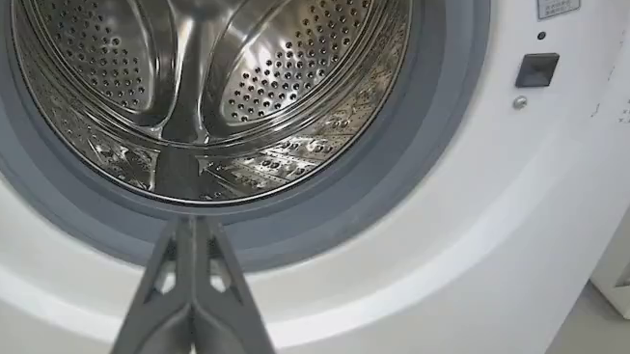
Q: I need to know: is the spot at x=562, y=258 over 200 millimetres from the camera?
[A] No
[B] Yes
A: [B] Yes
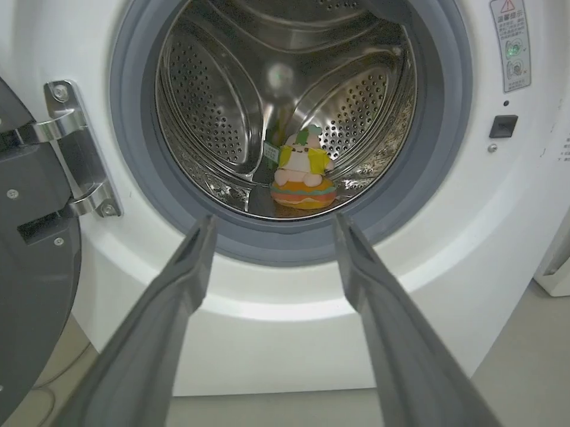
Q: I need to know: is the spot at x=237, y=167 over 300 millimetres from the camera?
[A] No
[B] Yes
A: [B] Yes
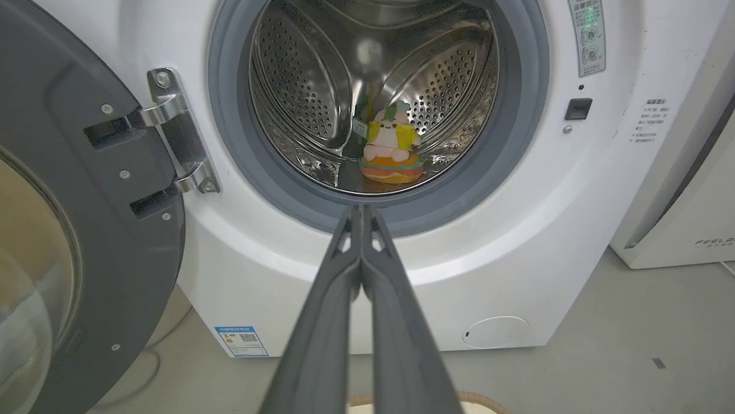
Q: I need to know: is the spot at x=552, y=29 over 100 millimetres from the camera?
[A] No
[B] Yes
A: [B] Yes
